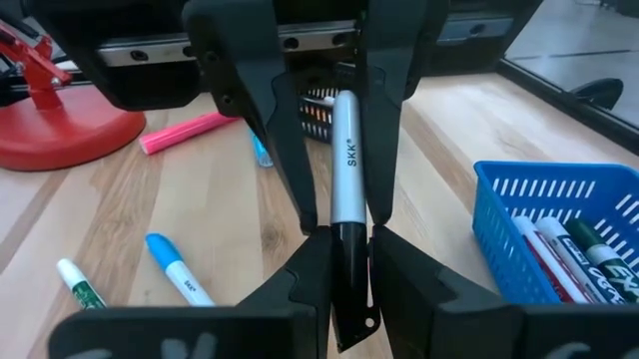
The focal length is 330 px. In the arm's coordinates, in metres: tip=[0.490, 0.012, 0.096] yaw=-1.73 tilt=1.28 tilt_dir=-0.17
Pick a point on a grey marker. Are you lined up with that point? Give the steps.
Grey marker: at (346, 160)
Spot straight below the gripper: (352, 237)
Gap right in the image ≈ -0.003 m
Gap up in the image ≈ 0.017 m
Image right, in the arm's axes = (cos(yaw), sin(yaw)) = (cos(-1.73), sin(-1.73)) = (-0.159, -0.987)
Image up, in the arm's axes = (-sin(yaw), cos(yaw)) = (0.987, -0.159)
Move = gap right · image right + gap up · image up = -0.003 · (-0.159, -0.987) + 0.017 · (0.987, -0.159) = (0.017, 0.000) m
New position = tip + move = (0.490, 0.012) + (0.017, 0.000) = (0.507, 0.012) m
Length of the move = √(0.017² + 0.000²) = 0.017 m
Lined up (within 0.02 m)? 0.017 < 0.02, so yes
